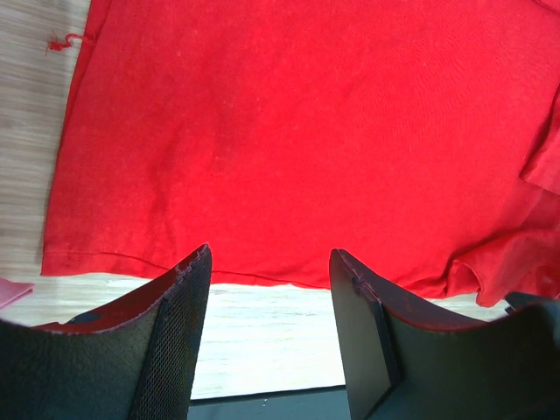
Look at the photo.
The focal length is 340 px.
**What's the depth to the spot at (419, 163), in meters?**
0.295 meters from the camera.

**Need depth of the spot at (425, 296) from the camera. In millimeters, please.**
Somewhere near 353 millimeters.

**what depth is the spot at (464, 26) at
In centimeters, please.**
I'd say 26.4 centimeters.

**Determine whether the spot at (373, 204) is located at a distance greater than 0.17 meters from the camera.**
yes

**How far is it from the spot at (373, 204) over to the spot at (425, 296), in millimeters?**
It comes to 131 millimeters.

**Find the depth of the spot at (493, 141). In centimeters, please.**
Estimated at 31.4 centimeters.

